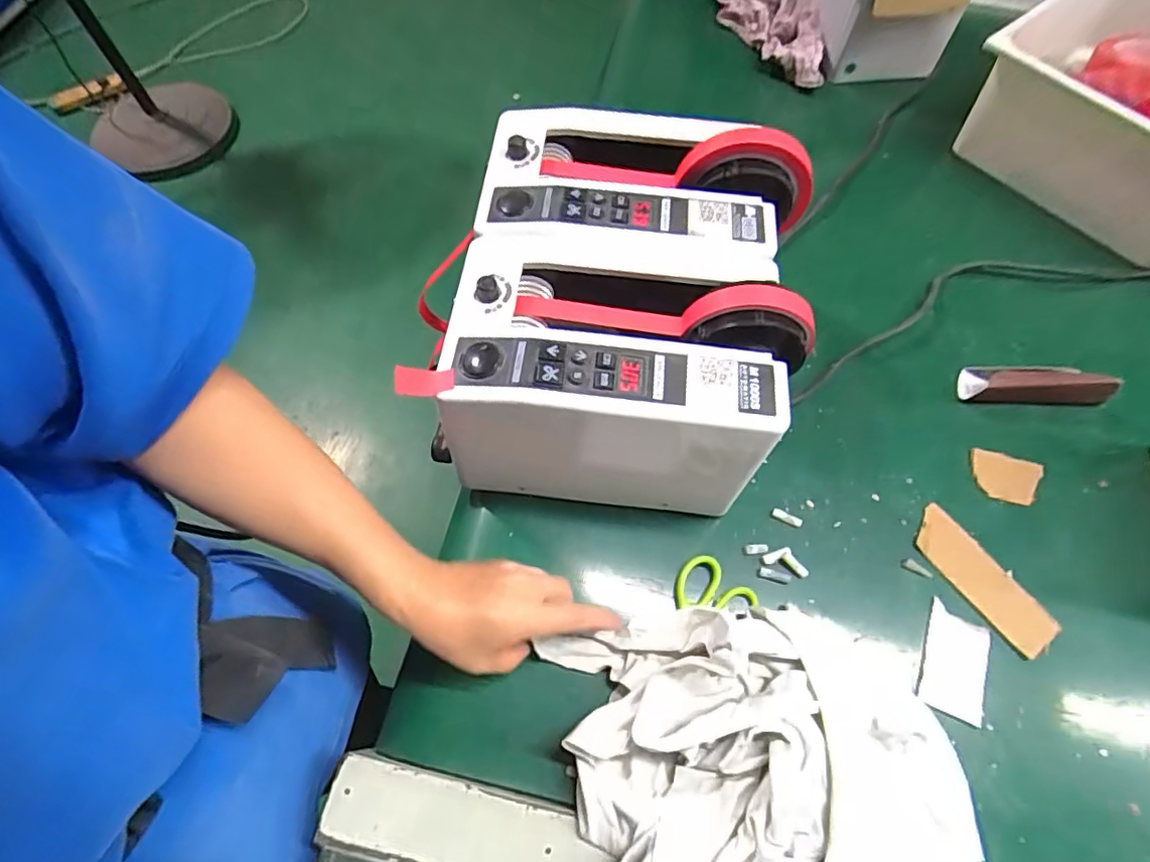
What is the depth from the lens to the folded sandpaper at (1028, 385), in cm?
49.8
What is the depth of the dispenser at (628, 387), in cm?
41.8
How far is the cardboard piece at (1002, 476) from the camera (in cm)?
47.1
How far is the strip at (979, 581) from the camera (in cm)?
43.6
